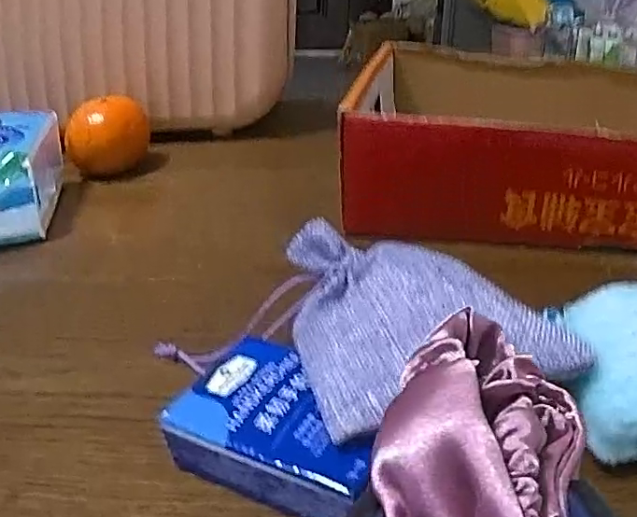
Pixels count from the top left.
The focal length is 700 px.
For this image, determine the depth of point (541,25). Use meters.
The camera is 2.192 m from point (541,25).
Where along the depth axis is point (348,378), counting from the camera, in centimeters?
21.6 cm.
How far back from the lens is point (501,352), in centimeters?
Depth: 14.7 cm.
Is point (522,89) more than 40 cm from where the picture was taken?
yes
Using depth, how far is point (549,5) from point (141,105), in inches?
approx 89.6 in
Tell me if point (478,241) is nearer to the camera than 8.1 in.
no
